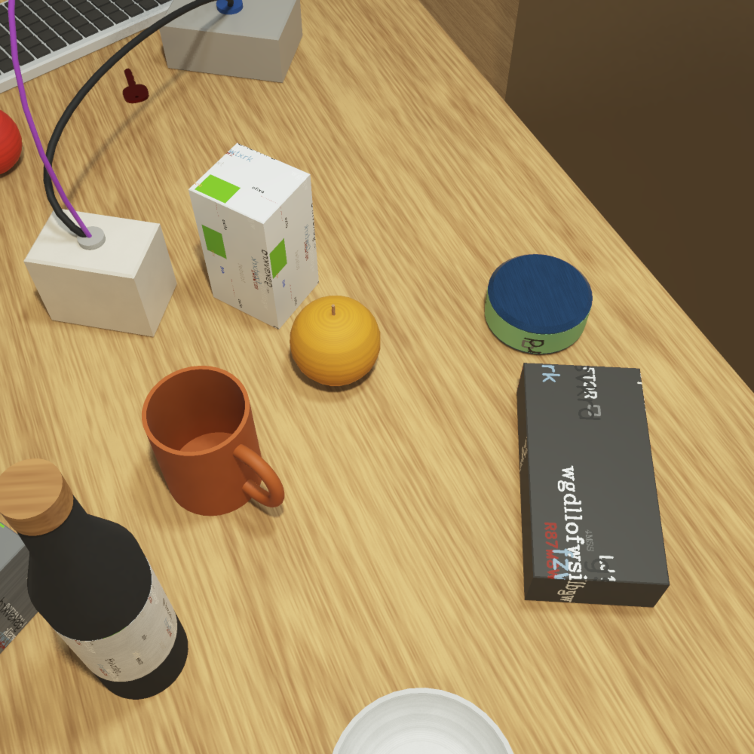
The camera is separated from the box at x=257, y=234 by 25.2 inches.
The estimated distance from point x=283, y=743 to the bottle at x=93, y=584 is 7.3 inches.
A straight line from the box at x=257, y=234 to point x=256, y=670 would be 12.0 inches long.
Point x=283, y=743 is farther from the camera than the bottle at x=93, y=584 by 4.3 inches.
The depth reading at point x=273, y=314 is 28.1 inches.
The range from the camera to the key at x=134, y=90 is 35.6 inches.
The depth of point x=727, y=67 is 41.8 inches.
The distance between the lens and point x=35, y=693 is 22.1 inches.
